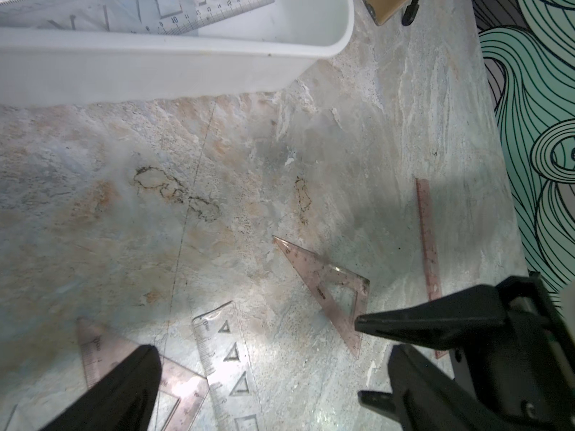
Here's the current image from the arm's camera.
- Is the box at pixel (121, 71) positioned to the left or right of the gripper in this frame?
- Left.
- Estimate the vertical offset, in the end effector's frame, from the end-effector axis to the box at pixel (121, 71). [mm] No need to be exact.
- The box at pixel (121, 71) is 95 millimeters up.
- The box at pixel (121, 71): how far in front of the fingers, along the direction the hand points in mm? No need to be exact.
- The box at pixel (121, 71) is 68 millimeters ahead.
